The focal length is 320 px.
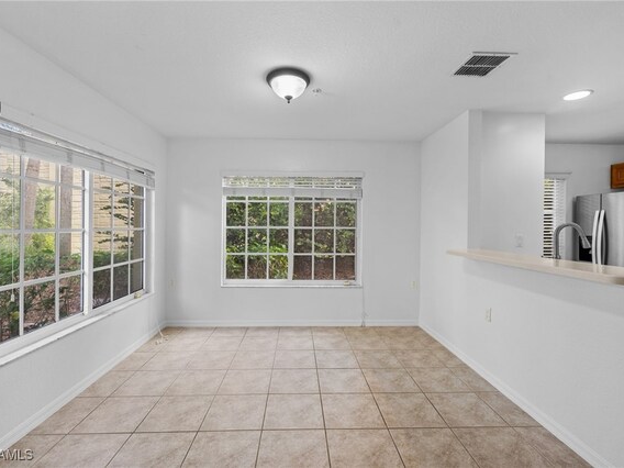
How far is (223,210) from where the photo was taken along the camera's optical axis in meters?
4.18

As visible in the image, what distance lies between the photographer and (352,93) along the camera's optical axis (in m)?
2.69

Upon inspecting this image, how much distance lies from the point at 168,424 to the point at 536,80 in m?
3.64

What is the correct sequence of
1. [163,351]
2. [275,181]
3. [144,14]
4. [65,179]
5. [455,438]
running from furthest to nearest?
[275,181]
[163,351]
[65,179]
[455,438]
[144,14]

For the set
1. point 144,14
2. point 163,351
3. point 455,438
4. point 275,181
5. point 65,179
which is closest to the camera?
point 144,14

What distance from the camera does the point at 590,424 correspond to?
1.86m

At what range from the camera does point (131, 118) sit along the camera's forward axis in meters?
3.19

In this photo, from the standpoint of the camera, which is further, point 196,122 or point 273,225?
point 273,225

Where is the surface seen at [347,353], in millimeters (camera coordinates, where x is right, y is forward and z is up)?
(372, 3313, -1248)

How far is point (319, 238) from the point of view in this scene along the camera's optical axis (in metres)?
4.33

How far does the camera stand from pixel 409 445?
1.94 meters

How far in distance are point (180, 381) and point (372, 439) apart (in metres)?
1.67

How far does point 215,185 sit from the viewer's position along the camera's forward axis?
411cm

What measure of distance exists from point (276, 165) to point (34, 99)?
247cm

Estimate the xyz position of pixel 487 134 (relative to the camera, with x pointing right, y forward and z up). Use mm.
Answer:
(1722, 3127, 978)

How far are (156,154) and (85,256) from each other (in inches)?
61.1

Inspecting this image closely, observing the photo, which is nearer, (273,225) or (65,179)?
(65,179)

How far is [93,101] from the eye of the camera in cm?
261

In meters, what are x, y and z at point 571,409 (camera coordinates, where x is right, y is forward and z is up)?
(1.61, 1.98, -1.09)

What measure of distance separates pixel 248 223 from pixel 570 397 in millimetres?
3543

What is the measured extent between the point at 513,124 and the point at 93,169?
3.88 meters

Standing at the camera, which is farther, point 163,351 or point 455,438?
point 163,351

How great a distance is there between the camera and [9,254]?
197 cm
